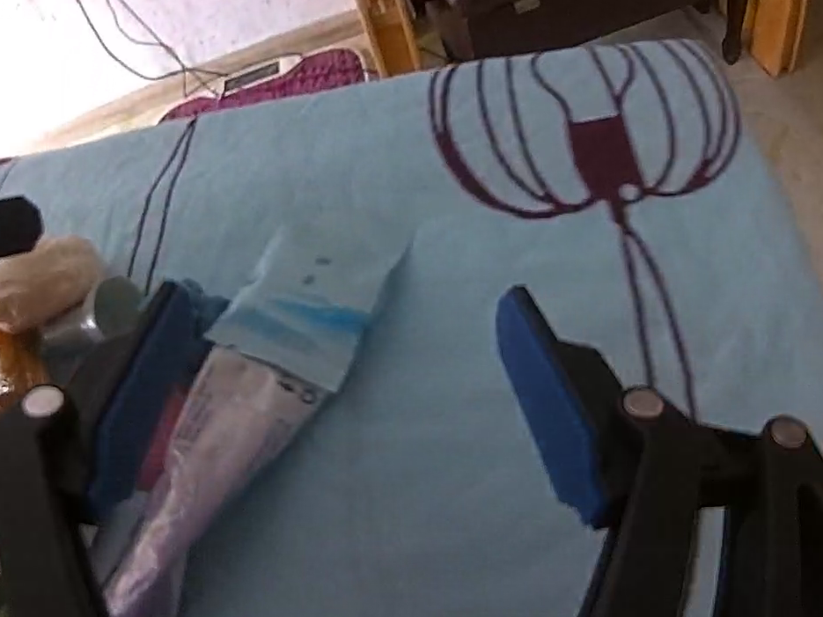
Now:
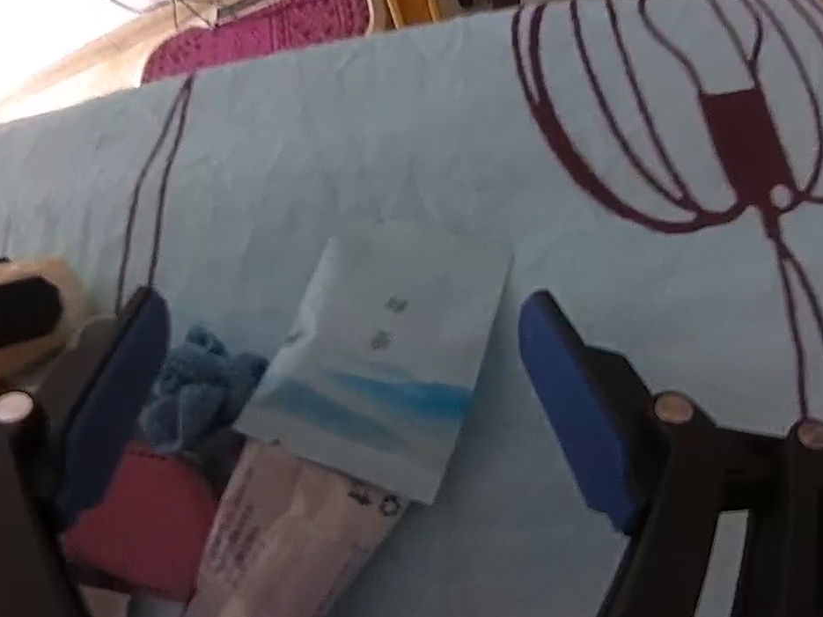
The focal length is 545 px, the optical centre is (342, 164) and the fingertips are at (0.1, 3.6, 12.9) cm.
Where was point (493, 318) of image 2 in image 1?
[390, 271]
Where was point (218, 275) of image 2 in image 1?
[205, 251]
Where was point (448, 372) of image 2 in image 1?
[354, 301]
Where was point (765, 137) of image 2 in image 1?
[620, 150]
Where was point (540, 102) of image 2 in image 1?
[442, 131]
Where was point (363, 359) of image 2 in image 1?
[296, 292]
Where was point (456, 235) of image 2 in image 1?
[373, 219]
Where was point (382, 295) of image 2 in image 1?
[315, 255]
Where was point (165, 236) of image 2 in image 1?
[168, 227]
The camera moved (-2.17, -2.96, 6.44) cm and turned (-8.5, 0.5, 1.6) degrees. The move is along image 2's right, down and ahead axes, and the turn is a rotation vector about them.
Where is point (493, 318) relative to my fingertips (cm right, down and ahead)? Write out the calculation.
Match in image 1: (390, 271)
Lens distortion: small
Without the rotation = (390, 271) rotated by (8.5, -0.5, -1.6) degrees = (386, 188)
Disparity in y = 188 - 318 = -130 px
Pixels from centre = 188 - 164 = 24 px
Depth = (focal length * move down - pixels from centre * move ahead) / disparity = (545 * (-2.96) - 24 * 6.44) / (-130) = (-1613.2 - 154.56) / (-130) = -1767.76 / (-130) = 13.6 cm
Right of the camera: about 3.9 cm
Down from the camera: about 4.0 cm
Offset = (right, down, depth) - fingertips = (3.9, 4.0, 13.6) - (0.1, 3.6, 12.9) = (3.8, 0.4, 0.7) cm
Between the fingers? maybe
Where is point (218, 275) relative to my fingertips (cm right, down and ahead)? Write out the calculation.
Match in image 1: (205, 251)
Lens distortion: small
Without the rotation = (205, 251) rotated by (8.5, -0.5, -1.6) degrees = (203, 173)
Disparity in y = 173 - 275 = -102 px
Pixels from centre = 173 - 164 = 9 px
Depth = (focal length * move down - pixels from centre * move ahead) / disparity = (545 * (-2.96) - 9 * 6.44) / (-102) = (-1613.2 - 57.96) / (-102) = -1671.16 / (-102) = 16.4 cm
Right of the camera: about -3.9 cm
Down from the camera: about 3.5 cm
Offset = (right, down, depth) - fingertips = (-3.9, 3.5, 16.4) - (0.1, 3.6, 12.9) = (-4.0, -0.1, 3.5) cm
Between the fingers? no
